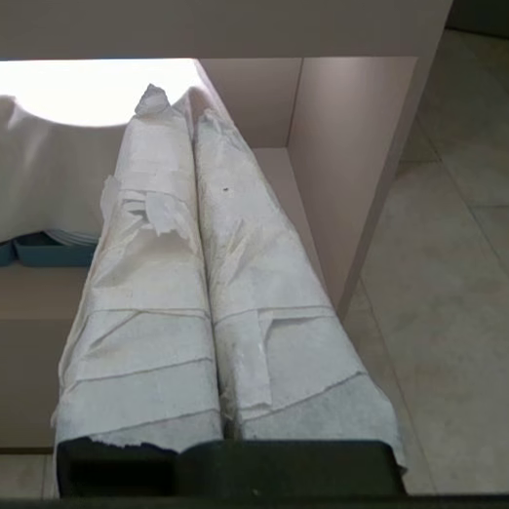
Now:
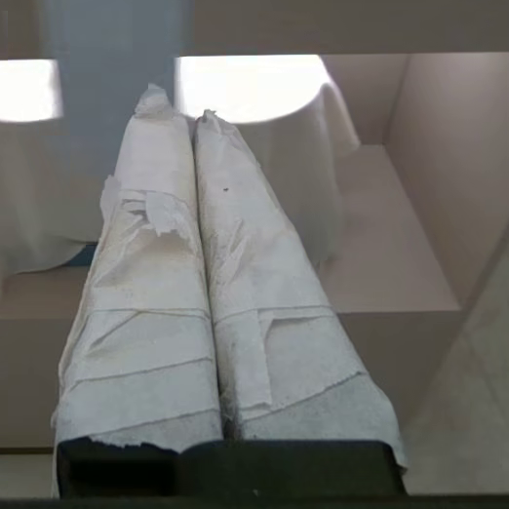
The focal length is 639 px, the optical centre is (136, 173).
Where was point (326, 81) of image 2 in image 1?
[196, 84]
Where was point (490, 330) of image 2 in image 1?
[408, 332]
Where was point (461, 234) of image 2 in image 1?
[336, 238]
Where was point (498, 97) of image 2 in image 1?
[358, 101]
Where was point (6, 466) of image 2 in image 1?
out of view
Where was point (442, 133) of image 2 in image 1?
[323, 136]
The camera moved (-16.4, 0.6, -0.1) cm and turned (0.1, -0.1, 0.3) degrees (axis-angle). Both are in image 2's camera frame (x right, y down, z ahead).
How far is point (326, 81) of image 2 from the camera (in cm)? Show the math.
Match in image 1: (196, 84)
Lens distortion: small
Without the rotation = (196, 84) rotated by (-0.1, 0.1, -0.3) degrees = (197, 85)
Parallax in x = 197 - 326 = -129 px
Pixels from centre = 197 - 136 = 61 px
Depth = (focal length * move right - pixels from centre * move ahead) / parallax = (639 * (-16.4) - 61 * (-0.1)) / (-129) = (-10479.6 - (-6.1)) / (-129) = -10473.5 / (-129) = 81.2 cm
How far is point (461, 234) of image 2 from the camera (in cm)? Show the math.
Match in image 1: (336, 238)
Lens distortion: small
Without the rotation = (336, 238) rotated by (-0.1, 0.1, -0.3) degrees = (338, 238)
Parallax in x = 338 - 461 = -123 px
Pixels from centre = 338 - 136 = 202 px
Depth = (focal length * move right - pixels from centre * move ahead) / parallax = (639 * (-16.4) - 202 * (-0.1)) / (-123) = (-10479.6 - (-20.2)) / (-123) = -10459.4 / (-123) = 85.0 cm
